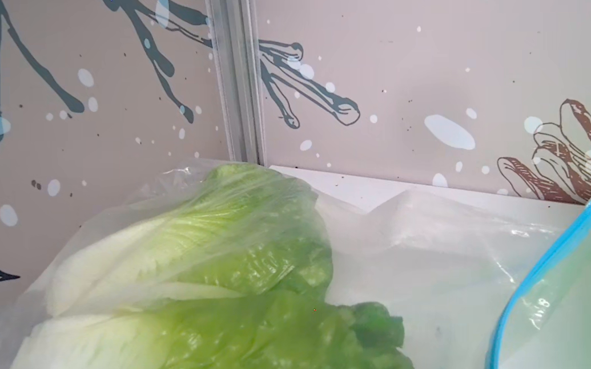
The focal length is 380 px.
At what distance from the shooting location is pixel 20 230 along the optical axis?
300 millimetres

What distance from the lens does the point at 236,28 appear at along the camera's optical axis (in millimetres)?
494

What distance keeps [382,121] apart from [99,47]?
31.5cm

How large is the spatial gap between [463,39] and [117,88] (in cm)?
35.9

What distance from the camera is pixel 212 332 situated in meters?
0.15

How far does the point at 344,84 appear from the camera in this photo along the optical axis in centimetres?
49.7

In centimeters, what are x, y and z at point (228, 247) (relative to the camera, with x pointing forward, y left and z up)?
(21.3, 3.6, -3.3)

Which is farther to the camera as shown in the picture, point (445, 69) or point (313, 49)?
point (313, 49)

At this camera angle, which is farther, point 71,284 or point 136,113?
point 136,113

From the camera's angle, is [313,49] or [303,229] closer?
[303,229]

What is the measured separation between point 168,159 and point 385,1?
0.29m

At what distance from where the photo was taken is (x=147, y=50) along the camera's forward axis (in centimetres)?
39.9

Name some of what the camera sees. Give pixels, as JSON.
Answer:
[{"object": "clear zipper bag", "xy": [436, 264]}]

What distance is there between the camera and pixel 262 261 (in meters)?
0.21

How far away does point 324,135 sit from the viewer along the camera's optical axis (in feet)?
1.74

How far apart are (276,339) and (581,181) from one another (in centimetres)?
44.9

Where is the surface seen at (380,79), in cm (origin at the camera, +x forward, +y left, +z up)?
(47.8, -10.5, 11.9)

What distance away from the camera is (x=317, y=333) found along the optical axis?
0.444 ft
